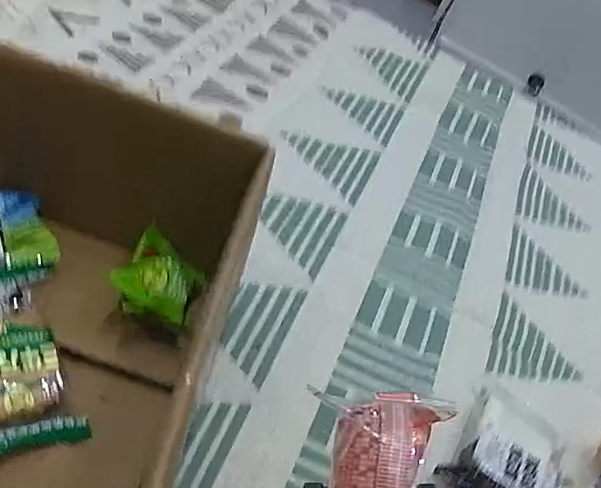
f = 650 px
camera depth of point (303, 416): 30.0 cm.
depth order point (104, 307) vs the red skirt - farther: Red skirt not visible.
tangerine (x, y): Tangerine not found.
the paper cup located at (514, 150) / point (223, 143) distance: Not in this picture.
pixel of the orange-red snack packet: (378, 470)
